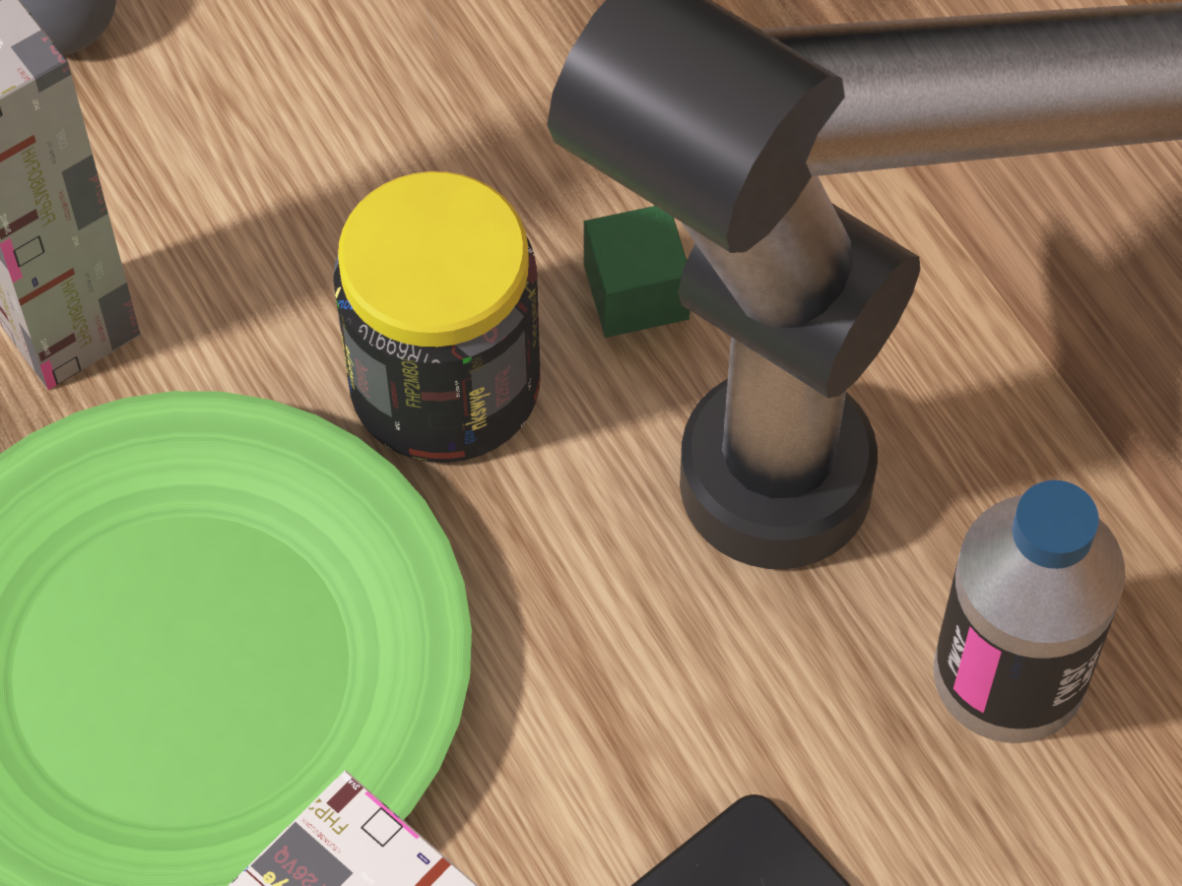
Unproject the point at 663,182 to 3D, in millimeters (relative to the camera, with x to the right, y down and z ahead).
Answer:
(21, -77, 885)

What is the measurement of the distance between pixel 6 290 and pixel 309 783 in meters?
0.238

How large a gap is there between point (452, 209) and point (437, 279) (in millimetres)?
33

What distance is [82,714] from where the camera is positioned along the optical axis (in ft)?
3.940

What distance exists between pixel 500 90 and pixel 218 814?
0.366 metres

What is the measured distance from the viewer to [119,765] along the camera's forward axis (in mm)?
1191

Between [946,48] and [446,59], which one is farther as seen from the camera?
[446,59]

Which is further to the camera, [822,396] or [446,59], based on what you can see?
[446,59]

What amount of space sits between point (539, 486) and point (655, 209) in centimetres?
13.0

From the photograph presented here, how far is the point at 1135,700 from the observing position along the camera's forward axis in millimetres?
1208

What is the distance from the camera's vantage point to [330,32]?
1.365 meters

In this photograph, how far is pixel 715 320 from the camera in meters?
1.105

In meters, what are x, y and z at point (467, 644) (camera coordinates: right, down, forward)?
(-0.050, 0.081, 1.197)

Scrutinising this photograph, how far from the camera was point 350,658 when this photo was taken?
3.978ft

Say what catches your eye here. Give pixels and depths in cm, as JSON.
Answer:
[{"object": "jar", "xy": [438, 316], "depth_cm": 116.5}, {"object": "bottle", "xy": [1028, 613], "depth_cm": 110.8}]

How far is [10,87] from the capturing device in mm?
1104

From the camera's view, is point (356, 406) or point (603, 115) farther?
point (356, 406)

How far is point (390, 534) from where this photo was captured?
4.024ft
